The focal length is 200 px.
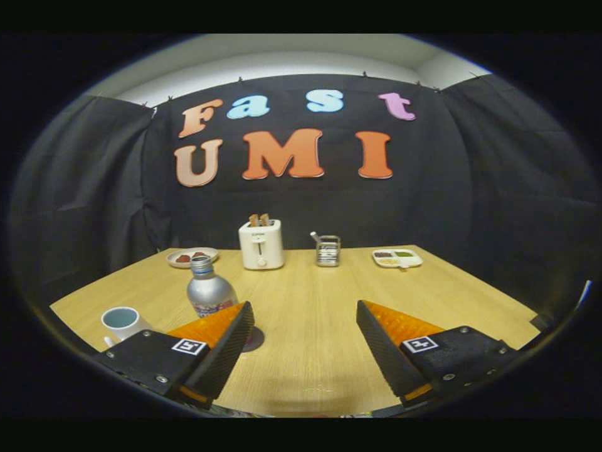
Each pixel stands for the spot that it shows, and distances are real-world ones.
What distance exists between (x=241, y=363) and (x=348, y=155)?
0.910 meters

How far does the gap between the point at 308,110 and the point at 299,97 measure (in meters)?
0.107

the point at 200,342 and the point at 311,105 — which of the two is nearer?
the point at 200,342

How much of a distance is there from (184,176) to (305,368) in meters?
1.028

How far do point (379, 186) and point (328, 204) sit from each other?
0.259m

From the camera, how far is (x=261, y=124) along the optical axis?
2.700 feet

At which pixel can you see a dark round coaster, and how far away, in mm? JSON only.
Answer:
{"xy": [256, 339], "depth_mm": 296}

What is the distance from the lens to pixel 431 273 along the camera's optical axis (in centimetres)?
54.4

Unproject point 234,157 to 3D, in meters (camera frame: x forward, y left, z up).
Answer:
(0.854, 0.309, 0.364)

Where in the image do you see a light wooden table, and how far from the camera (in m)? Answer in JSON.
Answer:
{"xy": [312, 351], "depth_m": 0.268}

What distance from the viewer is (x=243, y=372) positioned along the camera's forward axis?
0.681ft

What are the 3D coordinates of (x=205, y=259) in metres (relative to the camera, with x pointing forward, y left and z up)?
(0.263, 0.136, -0.055)

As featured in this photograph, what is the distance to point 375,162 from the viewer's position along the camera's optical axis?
2.745 feet

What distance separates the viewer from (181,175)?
87.1 cm

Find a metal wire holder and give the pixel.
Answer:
[328, 250]

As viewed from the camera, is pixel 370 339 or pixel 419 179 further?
pixel 419 179

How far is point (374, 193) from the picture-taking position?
0.859 metres

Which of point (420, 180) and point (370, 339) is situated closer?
point (370, 339)

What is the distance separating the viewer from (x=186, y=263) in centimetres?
66.5

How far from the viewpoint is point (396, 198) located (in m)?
0.858
